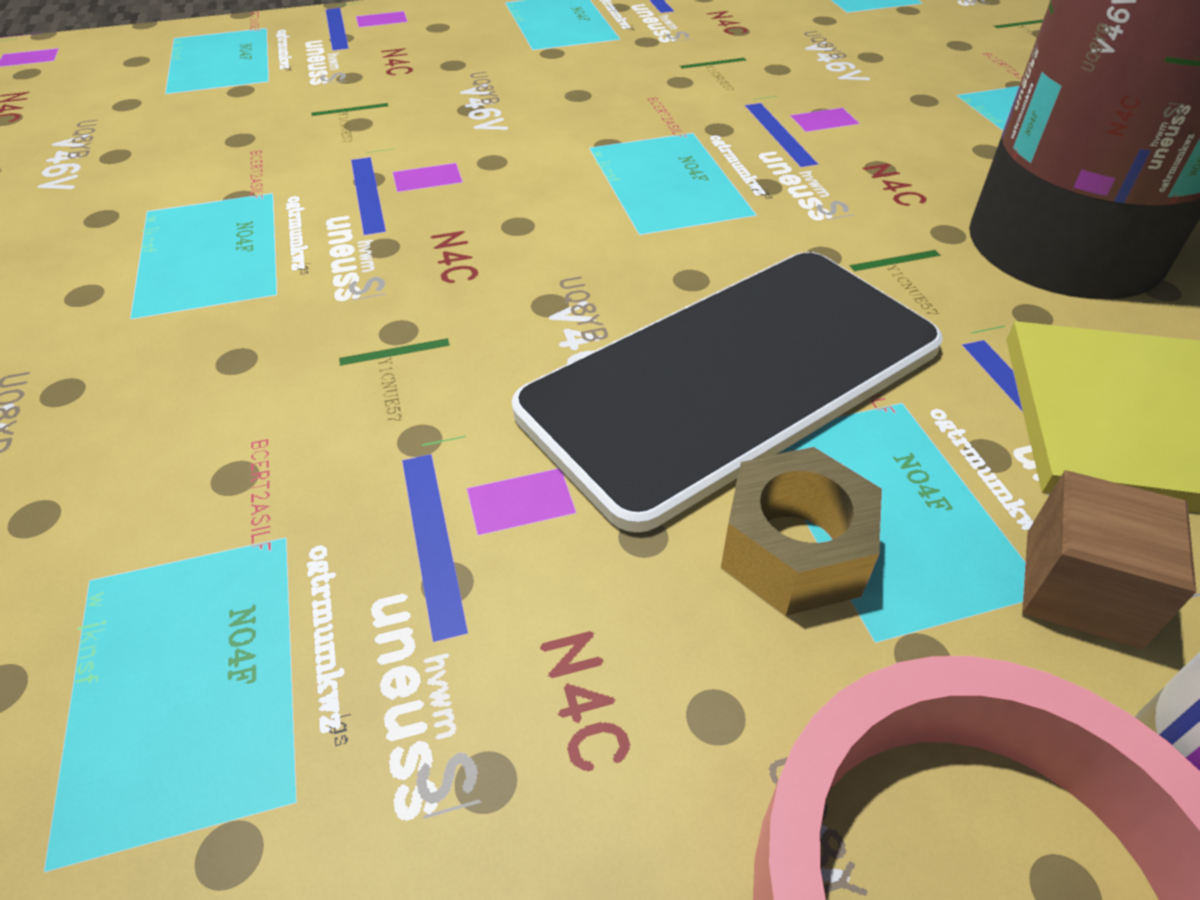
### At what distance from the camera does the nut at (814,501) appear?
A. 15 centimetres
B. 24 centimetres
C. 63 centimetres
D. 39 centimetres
B

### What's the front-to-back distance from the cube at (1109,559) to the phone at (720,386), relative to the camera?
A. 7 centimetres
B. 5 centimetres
A

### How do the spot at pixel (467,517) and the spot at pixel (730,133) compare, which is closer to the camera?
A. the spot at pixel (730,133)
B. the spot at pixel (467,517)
B

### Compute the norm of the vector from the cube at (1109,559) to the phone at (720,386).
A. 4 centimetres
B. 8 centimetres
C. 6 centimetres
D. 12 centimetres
D

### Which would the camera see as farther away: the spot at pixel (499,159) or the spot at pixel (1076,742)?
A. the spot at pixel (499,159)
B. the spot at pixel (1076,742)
A

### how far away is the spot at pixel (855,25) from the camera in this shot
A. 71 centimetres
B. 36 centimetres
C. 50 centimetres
C

